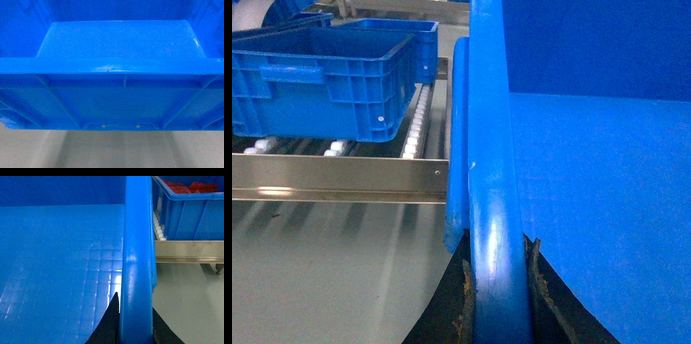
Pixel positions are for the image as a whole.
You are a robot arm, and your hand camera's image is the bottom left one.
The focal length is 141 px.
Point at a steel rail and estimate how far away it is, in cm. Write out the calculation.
Location: (189, 251)
Opposite edges: (189, 262), (189, 240)
Size in pixels = 262 - 240 = 22 px
Actual size: about 8.7 cm
Depth = focal length * actual size / size in pixels = 141 * 8.7 / 22 = 55.8 cm
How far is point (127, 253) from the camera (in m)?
0.080
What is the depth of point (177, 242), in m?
0.533
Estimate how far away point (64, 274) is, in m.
0.254
